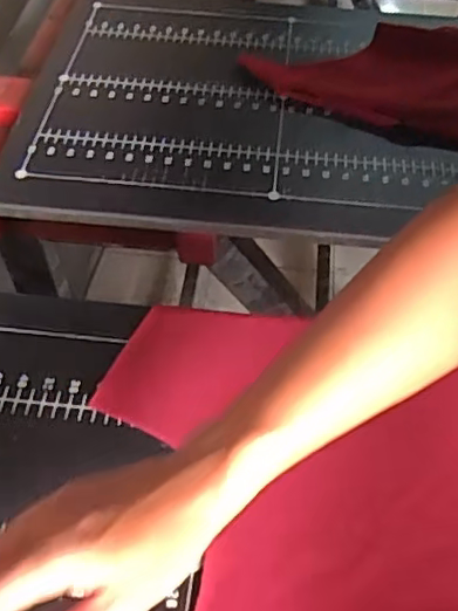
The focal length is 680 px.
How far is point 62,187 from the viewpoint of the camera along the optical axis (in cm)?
66.2

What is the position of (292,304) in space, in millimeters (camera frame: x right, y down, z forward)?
(87, -1, 923)

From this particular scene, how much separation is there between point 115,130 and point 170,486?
45.6 cm

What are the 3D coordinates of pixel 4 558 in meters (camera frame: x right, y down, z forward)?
(-0.116, 0.130, 0.365)

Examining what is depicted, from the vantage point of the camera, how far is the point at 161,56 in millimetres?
815

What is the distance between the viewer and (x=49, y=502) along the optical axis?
15.50 inches

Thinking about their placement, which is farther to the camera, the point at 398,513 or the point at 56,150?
the point at 56,150

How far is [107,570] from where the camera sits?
0.364m

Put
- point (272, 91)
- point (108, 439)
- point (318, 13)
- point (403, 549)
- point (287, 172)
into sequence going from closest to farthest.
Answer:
point (403, 549) < point (108, 439) < point (287, 172) < point (272, 91) < point (318, 13)

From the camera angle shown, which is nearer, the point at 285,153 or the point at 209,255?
the point at 285,153

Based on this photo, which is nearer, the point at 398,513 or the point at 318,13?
the point at 398,513

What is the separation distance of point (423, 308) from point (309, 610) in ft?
0.690

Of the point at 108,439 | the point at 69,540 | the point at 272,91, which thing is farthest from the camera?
the point at 272,91

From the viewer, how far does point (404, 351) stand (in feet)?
1.246

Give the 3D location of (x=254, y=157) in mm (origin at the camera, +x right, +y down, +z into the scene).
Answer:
(27, -154, 691)

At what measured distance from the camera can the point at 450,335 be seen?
381mm

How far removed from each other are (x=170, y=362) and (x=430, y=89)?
1.487 ft

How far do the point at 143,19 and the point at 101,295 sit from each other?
834mm

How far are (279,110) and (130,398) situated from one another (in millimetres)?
391

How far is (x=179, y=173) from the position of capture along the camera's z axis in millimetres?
677

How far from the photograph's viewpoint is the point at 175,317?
0.554 m

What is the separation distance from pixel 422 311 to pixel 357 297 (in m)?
0.036

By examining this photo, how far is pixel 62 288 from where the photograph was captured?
37.63 inches
